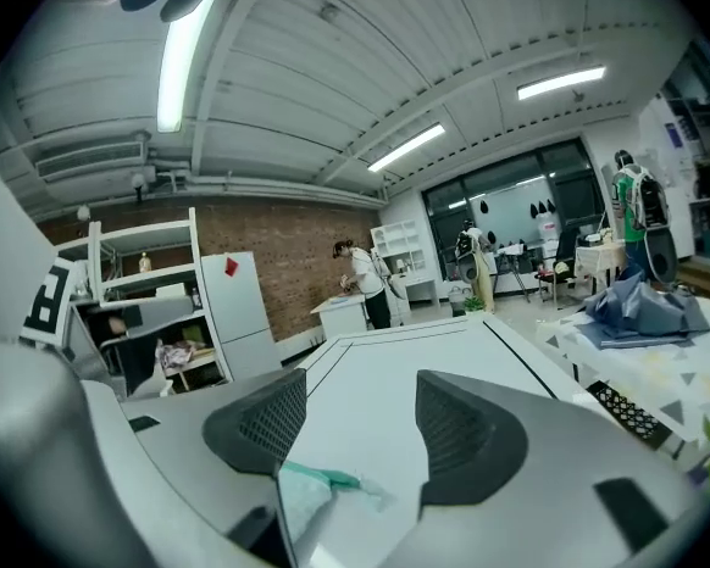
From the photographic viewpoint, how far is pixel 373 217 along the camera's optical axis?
4243mm

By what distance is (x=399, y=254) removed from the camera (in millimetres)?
3743

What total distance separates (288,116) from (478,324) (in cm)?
247.5

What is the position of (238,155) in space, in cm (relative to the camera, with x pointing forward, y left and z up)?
(186.0, 150.7, 164.1)

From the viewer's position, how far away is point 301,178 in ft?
9.495

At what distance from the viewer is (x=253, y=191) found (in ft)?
7.114

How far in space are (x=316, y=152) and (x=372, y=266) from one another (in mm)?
1853

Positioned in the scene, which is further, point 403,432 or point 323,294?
point 323,294

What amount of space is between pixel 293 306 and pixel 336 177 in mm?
2405

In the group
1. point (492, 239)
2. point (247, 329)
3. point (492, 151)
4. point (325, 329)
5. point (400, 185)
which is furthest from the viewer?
point (400, 185)

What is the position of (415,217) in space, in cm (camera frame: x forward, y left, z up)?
(375.3, -130.6, 144.8)

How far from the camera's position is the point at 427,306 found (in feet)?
11.692

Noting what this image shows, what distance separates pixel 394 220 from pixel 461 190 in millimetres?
1606

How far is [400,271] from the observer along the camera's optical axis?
12.172ft

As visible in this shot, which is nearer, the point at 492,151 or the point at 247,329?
the point at 247,329

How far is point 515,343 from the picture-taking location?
32.2 cm

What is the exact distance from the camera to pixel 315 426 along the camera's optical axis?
0.261 meters

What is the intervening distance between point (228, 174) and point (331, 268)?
6.883 ft

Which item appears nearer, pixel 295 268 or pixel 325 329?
pixel 325 329

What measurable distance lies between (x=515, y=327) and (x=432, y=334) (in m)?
2.066

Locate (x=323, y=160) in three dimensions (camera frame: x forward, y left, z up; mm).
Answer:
(2541, 498, 1929)

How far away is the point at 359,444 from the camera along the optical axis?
0.692 ft

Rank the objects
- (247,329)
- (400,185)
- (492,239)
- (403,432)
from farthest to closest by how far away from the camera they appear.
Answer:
(400,185)
(492,239)
(247,329)
(403,432)
